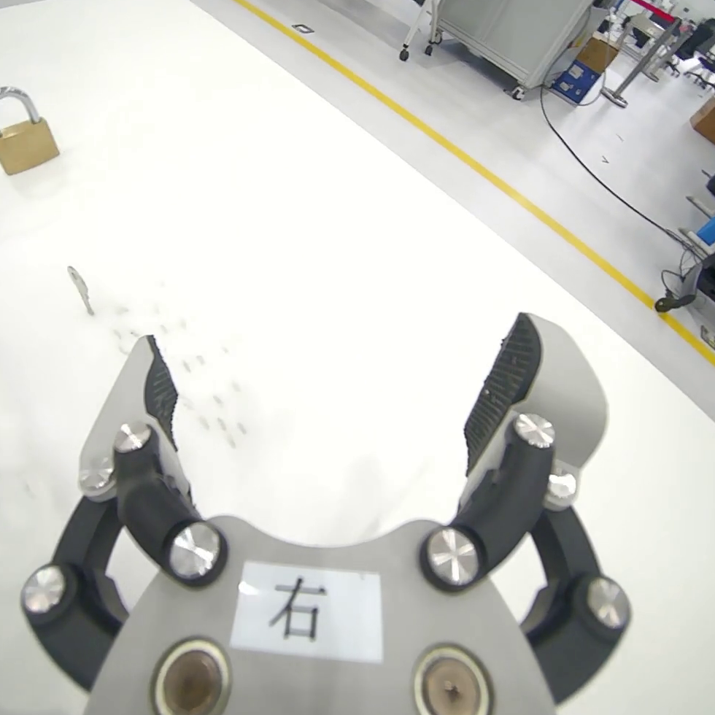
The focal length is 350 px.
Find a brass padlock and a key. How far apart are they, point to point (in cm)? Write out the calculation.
Brass padlock: at (25, 144), depth ≈ 26.0 cm
Key: at (74, 276), depth ≈ 21.3 cm
Gap across the image ≈ 13.3 cm
Depth gap = 26.0 - 21.3 = 4.7 cm
Straight-line distance = √(gap across the image² + depth gap²) = √(13.3² + 4.7²) = 14.1 cm
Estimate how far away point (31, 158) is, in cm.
26.8
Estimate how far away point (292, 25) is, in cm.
216.3
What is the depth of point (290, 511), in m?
0.194
